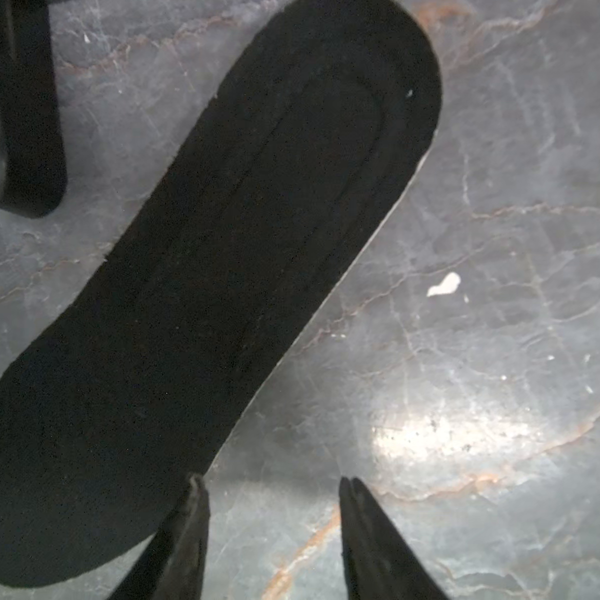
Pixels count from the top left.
To center on the black insole, the arm must translate left.
The black insole lies ahead of the gripper tips, along the gripper axis, by 0.046m.
Seen from the wrist camera, the black insole sits off the gripper axis vertically, at 0.030m up.
